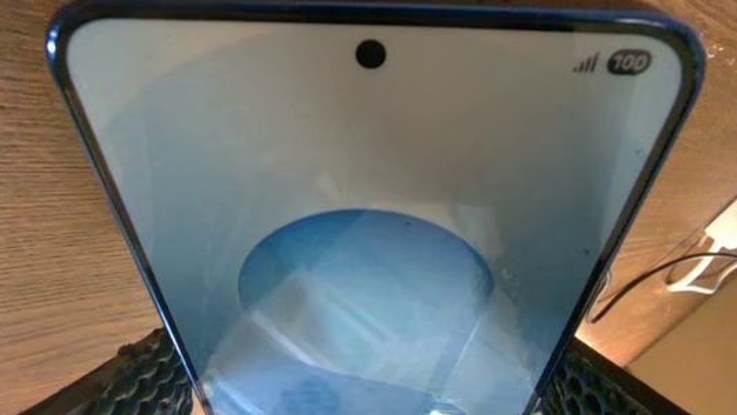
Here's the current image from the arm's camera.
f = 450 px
Question: Find the real distance, not the image one, between the spot at pixel (244, 170) and the spot at pixel (222, 364). [metres] Just the number.
Answer: 0.044

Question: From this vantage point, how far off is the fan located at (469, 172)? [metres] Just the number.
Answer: No fan visible.

Question: How long would a straight line from the spot at pixel (115, 407) to the phone located at (376, 240) be? [metres] Just the number.
Answer: 0.049

Question: distance camera the spot at pixel (683, 302)
[metres] Just the number.
Answer: 0.665

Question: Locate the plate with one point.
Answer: Not visible.

